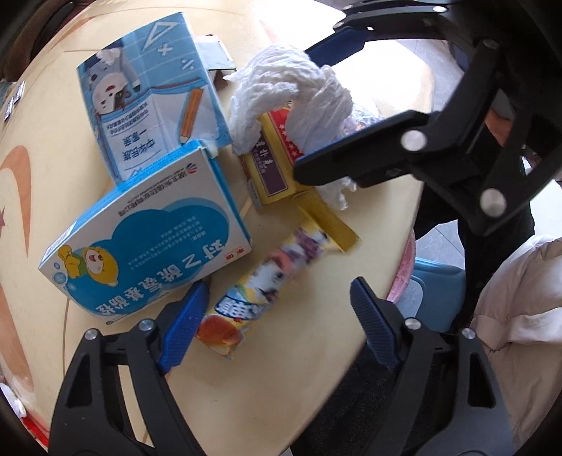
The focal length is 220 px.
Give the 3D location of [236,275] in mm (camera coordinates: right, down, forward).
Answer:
(-27, 29, 124)

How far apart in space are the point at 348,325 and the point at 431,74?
0.33 m

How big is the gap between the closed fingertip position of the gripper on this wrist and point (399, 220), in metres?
0.10

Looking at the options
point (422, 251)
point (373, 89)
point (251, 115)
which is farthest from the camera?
point (422, 251)

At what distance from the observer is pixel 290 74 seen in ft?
0.26

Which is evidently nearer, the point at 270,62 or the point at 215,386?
the point at 270,62

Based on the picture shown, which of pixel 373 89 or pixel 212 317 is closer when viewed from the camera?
pixel 212 317

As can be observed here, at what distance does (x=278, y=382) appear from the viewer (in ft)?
0.39

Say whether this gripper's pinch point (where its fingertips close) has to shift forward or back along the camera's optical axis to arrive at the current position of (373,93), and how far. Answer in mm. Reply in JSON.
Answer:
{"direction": "forward", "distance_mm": 28}

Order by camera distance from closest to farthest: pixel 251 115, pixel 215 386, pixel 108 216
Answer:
1. pixel 108 216
2. pixel 251 115
3. pixel 215 386

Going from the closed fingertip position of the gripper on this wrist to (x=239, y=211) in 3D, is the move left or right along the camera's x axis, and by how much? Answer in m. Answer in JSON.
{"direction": "left", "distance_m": 0.025}

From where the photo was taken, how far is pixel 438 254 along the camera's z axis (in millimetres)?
700

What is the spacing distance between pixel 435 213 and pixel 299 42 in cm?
41.7

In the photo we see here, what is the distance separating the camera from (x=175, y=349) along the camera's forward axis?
0.07 metres

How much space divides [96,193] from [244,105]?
12.3 centimetres

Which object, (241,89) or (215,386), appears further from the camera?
(215,386)

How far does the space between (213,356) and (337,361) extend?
0.09 m

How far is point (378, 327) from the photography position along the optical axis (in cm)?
7.7

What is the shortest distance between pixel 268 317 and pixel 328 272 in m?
0.05

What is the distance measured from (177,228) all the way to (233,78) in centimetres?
9.9

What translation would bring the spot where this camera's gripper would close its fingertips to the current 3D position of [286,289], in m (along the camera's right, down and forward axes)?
(0.003, 0.004, -0.003)

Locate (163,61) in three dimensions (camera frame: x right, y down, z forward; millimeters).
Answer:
(-54, -76, 67)

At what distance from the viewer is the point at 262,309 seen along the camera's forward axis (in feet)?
0.33

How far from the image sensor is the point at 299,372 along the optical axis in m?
0.12

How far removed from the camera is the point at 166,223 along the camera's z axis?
0.08 m

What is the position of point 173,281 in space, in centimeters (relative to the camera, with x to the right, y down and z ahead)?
(-5.5, 2.8, 9.7)

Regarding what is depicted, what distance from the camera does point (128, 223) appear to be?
72mm
